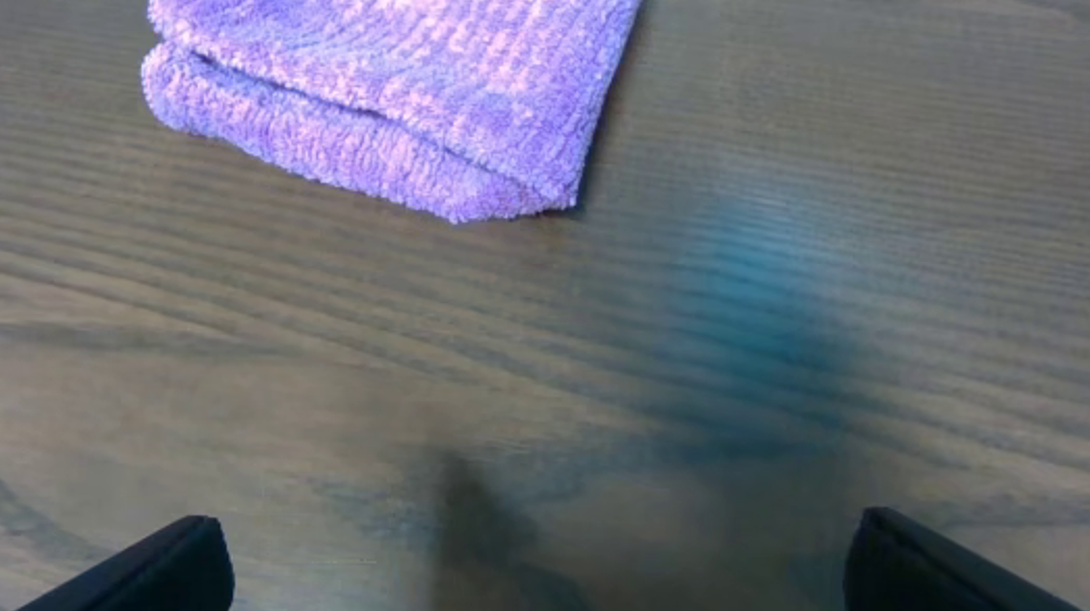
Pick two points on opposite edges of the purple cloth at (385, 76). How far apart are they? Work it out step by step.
True size ≈ 15.1 cm
Edges: (144, 76), (610, 76)
Size in pixels = 610 − 144 = 466 px
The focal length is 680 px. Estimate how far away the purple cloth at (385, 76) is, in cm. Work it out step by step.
Depth = focal length × true size ÷ size in pixels = 680 × 15.1 ÷ 466 = 22.0 cm
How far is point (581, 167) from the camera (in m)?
0.205
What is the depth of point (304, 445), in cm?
18.6
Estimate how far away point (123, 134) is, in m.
0.243
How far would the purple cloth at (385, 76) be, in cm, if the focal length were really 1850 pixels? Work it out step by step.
Depth = focal length × true size ÷ size in pixels = 1850 × 15.1 ÷ 466 = 59.9 cm
